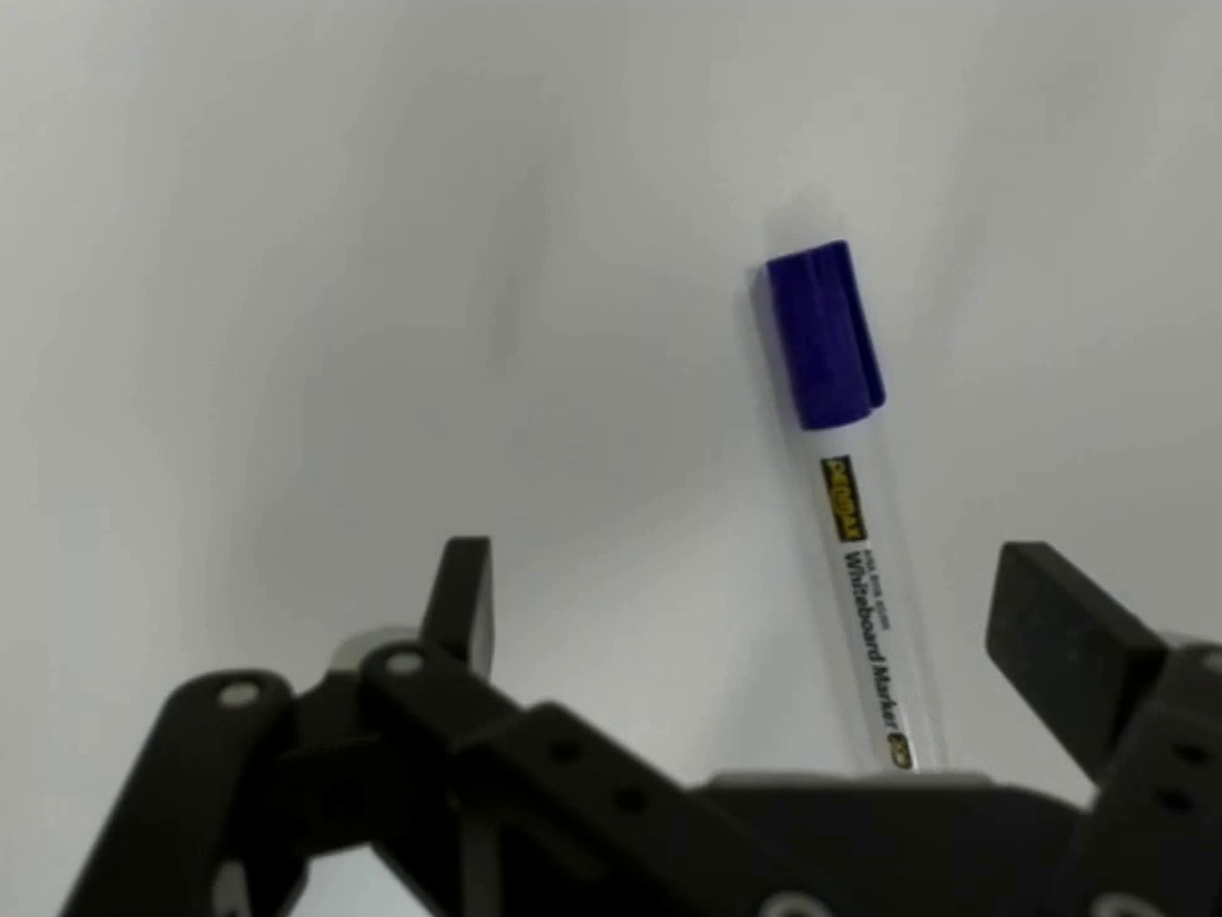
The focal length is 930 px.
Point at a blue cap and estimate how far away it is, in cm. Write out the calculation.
Pixel: (830, 358)
Edge pixels: (802, 251), (846, 424)
Size in pixels = √((846 − 802)² + (424 − 251)²) = 179 px
True size ≈ 3.8 cm
Depth = focal length × true size / size in pixels = 930 × 3.8 / 179 = 19.7 cm
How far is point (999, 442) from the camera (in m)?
0.217
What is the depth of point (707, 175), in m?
0.207
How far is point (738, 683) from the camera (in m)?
0.229
